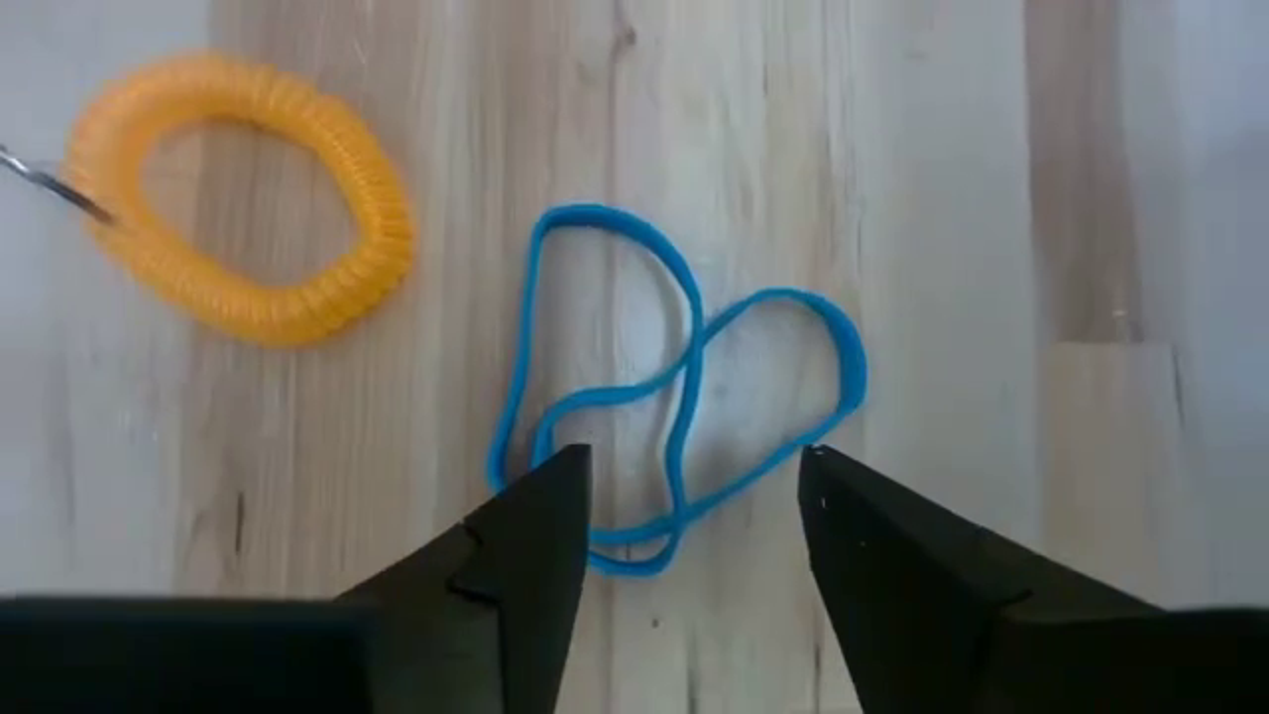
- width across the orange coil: 5.9 centimetres
